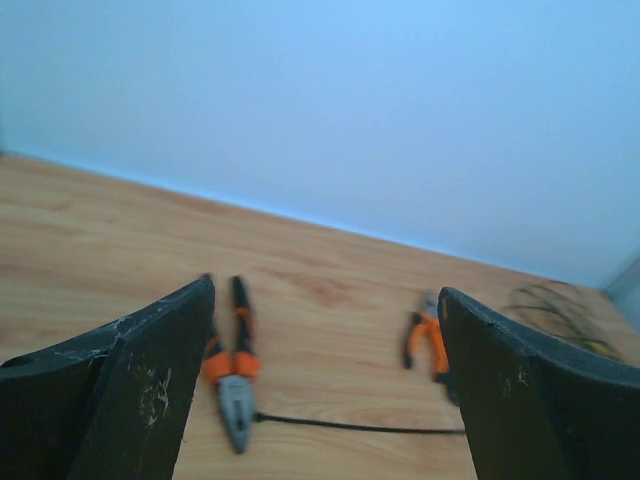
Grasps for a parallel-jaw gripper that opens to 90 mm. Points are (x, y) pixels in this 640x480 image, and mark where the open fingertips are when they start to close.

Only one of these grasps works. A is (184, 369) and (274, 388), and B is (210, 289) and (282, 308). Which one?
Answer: A

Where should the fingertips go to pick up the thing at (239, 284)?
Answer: [[189, 344], [272, 359]]

